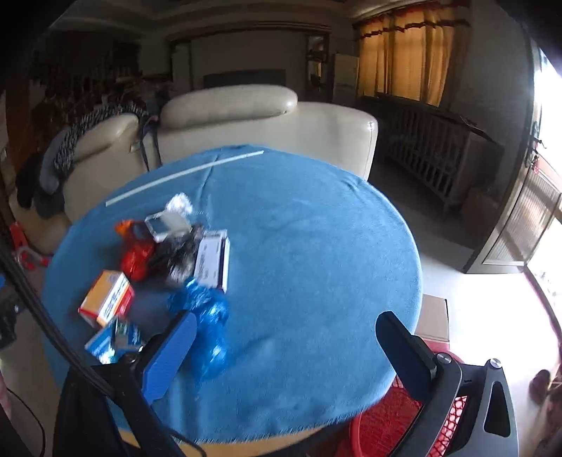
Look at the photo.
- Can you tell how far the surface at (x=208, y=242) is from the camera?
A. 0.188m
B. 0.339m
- B.
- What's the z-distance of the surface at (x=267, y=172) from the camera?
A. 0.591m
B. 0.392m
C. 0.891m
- A.
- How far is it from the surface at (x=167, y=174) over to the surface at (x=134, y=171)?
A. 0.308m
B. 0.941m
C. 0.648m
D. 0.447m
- A.
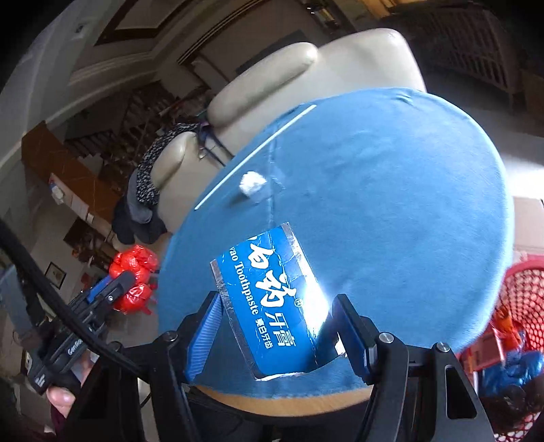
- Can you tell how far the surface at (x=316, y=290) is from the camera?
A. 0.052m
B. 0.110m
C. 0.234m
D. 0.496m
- B.
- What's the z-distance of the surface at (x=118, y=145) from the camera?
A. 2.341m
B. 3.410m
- A.
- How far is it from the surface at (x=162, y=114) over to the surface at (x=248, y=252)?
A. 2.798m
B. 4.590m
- B.
